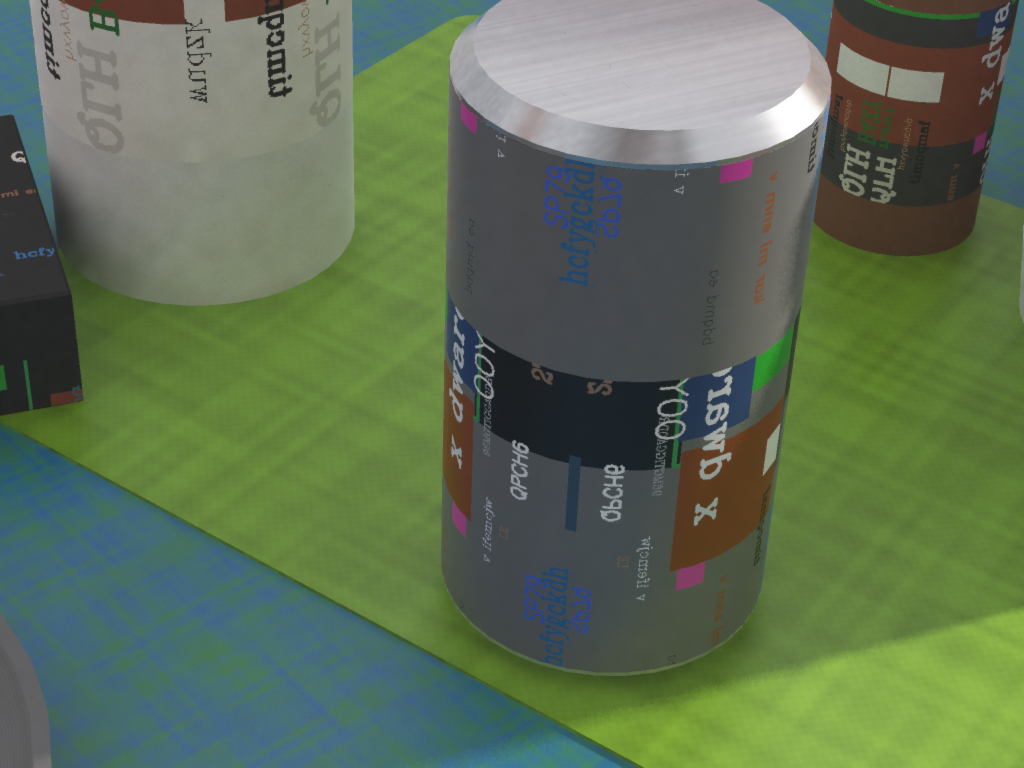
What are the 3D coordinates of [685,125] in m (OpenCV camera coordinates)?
(0.028, -0.042, 0.335)

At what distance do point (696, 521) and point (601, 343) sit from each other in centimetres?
4.6

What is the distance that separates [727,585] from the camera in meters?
0.40

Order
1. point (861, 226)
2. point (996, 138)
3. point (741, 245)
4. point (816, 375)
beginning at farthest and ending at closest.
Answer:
point (996, 138)
point (861, 226)
point (816, 375)
point (741, 245)

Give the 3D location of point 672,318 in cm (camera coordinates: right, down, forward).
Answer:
(2.7, -1.1, 35.2)

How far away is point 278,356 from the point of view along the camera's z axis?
488 millimetres

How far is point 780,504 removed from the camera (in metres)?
0.45

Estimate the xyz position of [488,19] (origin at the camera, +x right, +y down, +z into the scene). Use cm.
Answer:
(-0.4, -6.4, 36.3)

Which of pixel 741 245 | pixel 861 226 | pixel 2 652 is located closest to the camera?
pixel 741 245

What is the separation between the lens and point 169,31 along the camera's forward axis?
0.46 meters

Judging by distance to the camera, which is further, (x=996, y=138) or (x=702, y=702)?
(x=996, y=138)

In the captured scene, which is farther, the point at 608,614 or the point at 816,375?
the point at 816,375

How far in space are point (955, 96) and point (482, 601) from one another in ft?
0.62

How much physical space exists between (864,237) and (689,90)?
0.645 feet

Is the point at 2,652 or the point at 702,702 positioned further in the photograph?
the point at 702,702

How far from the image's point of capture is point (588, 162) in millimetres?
335

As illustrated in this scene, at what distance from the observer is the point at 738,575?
0.40 meters

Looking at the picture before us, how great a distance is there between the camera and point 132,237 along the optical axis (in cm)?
49.5

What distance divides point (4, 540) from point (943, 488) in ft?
0.66

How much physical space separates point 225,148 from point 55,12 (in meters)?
0.05

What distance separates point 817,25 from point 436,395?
22.5cm

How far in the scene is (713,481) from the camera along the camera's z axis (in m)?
0.38

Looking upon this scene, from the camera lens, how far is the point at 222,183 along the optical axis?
485 mm
